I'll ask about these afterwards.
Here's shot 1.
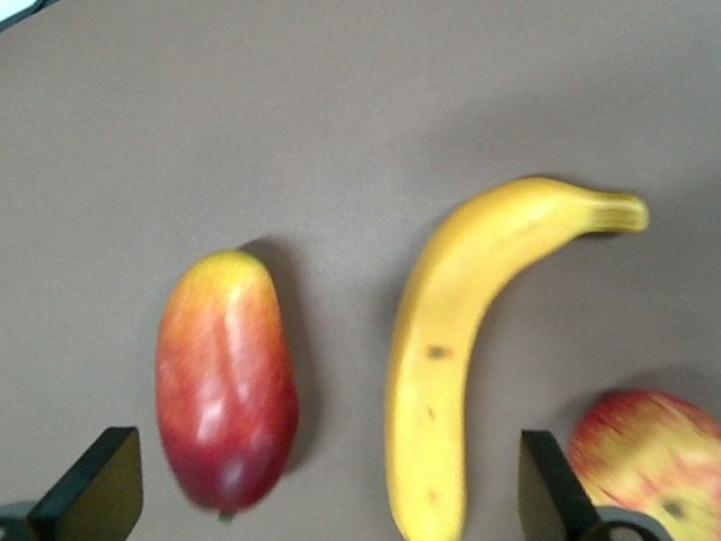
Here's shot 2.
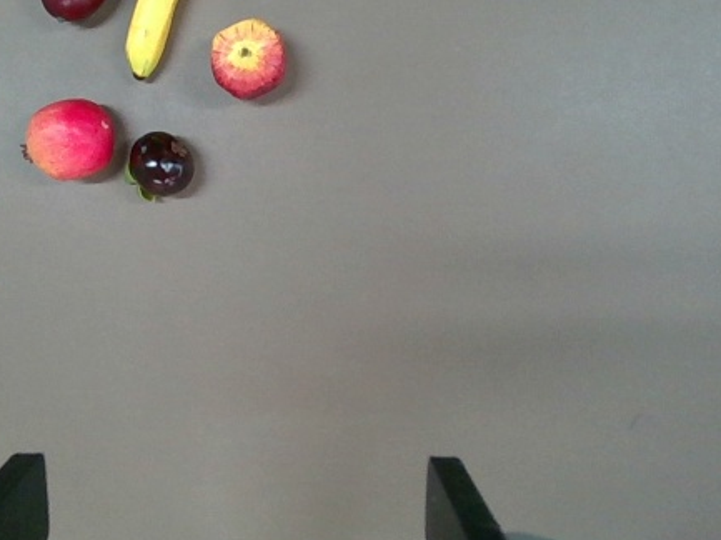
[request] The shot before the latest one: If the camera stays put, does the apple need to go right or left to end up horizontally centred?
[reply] left
